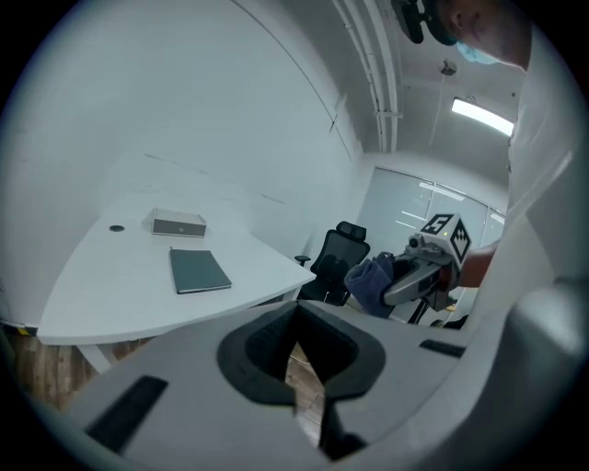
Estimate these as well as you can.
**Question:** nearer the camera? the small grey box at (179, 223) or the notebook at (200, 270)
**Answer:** notebook

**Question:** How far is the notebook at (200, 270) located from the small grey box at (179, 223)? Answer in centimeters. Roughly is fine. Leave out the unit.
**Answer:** 31

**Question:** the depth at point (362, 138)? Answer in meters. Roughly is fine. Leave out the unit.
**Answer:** 2.11

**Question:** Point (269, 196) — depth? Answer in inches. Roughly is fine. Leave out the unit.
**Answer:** 41

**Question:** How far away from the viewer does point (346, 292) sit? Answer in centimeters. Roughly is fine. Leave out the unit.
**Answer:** 127

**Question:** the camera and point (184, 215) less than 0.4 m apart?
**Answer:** no

